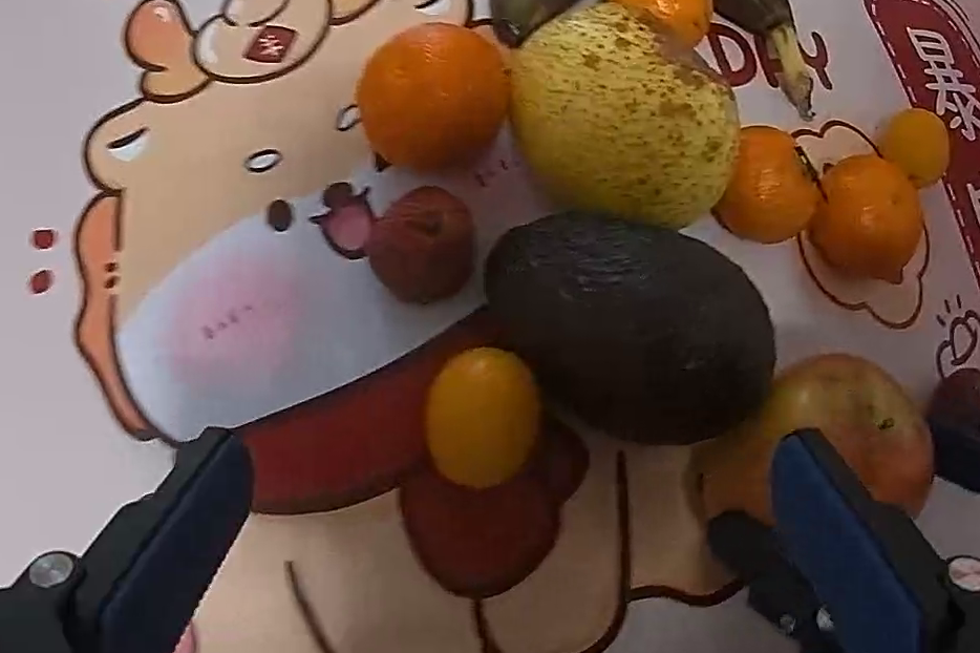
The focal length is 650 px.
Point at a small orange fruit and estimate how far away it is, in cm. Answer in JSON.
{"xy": [437, 85], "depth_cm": 17.4}
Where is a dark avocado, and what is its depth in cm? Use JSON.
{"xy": [635, 328], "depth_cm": 15.4}
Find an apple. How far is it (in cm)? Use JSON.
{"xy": [845, 398], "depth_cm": 15.6}
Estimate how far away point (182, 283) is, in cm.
17.6
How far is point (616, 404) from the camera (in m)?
0.16
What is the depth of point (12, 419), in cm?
15.1
